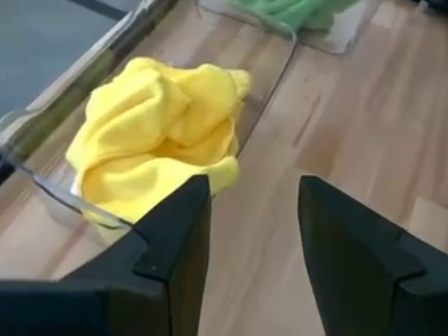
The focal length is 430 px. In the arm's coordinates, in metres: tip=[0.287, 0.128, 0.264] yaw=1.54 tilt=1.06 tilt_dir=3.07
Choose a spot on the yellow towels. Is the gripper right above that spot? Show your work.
Yellow towels: at (158, 133)
Where the gripper would land: below the picture
Error right in the picture ≈ -0.048 m
Error up in the picture ≈ 0.168 m
Picture right, in the arm's axes = (cos(yaw), sin(yaw)) = (cos(1.54), sin(1.54)) = (0.031, 1.000)
Picture up, in the arm's axes = (-sin(yaw), cos(yaw)) = (-1.000, 0.031)
Move = error right × picture right + error up × picture up = -0.048 × (0.031, 1.000) + 0.168 × (-1.000, 0.031) = (-0.169, -0.043) m
New position = tip + move = (0.287, 0.128) + (-0.169, -0.043) = (0.118, 0.085) m
Length of the move = √((-0.169)² + (-0.043)²) = 0.174 m
Lined up (within 0.02 m)? 0.174 ≥ 0.02, so no
